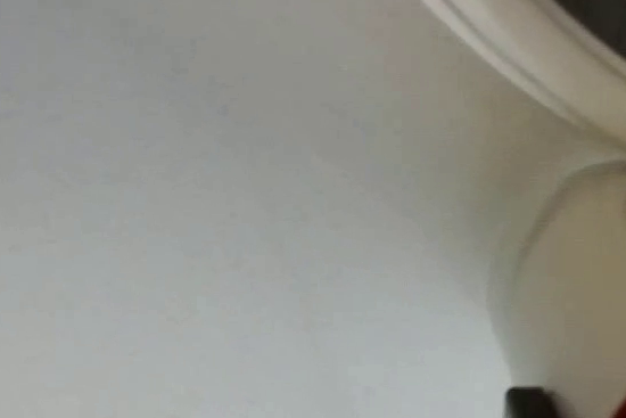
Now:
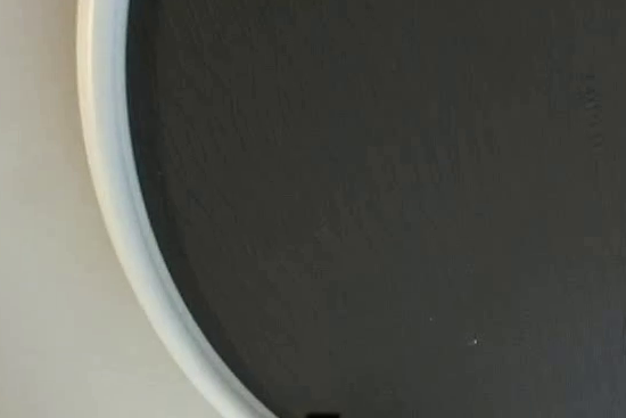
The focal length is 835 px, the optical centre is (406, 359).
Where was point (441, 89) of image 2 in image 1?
out of view
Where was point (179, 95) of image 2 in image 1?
out of view
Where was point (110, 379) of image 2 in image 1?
out of view
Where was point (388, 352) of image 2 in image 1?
out of view
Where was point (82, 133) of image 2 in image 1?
out of view
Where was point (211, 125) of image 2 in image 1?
out of view
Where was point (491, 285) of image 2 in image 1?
out of view
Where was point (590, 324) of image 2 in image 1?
out of view
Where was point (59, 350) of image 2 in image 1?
out of view
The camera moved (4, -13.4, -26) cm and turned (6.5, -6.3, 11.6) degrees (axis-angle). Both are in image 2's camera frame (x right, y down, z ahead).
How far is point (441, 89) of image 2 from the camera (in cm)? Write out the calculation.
In image 1: out of view, so can't triangulate
Depth ≈ 37.7 cm
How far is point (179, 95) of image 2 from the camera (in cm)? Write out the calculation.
In image 1: out of view, so can't triangulate
Depth ≈ 34.9 cm
